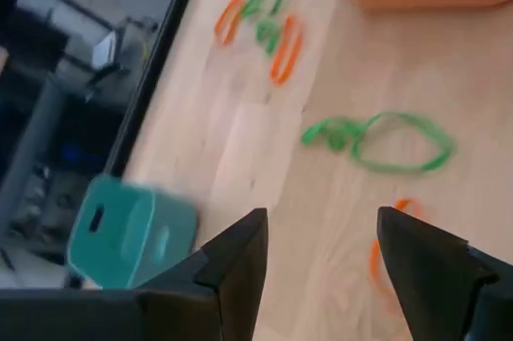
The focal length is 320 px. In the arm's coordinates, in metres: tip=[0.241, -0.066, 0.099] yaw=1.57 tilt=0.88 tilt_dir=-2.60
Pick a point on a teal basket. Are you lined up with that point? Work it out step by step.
Teal basket: at (135, 228)
Where the gripper would land if lowered straight down: (404, 254)
Gap right in the image ≈ -0.321 m
Gap up in the image ≈ 0.051 m
Image right, in the arm's axes = (cos(yaw), sin(yaw)) = (cos(1.57), sin(1.57)) = (0.001, 1.000)
Image up, in the arm's axes = (-sin(yaw), cos(yaw)) = (-1.000, 0.001)
Move = gap right × image right + gap up × image up = -0.321 × (0.001, 1.000) + 0.051 × (-1.000, 0.001) = (-0.051, -0.321) m
New position = tip + move = (0.241, -0.066) + (-0.051, -0.321) = (0.190, -0.387) m
Length of the move = √((-0.051)² + (-0.321)²) = 0.325 m
Lined up (within 0.02 m)? 0.325 ≥ 0.02, so no
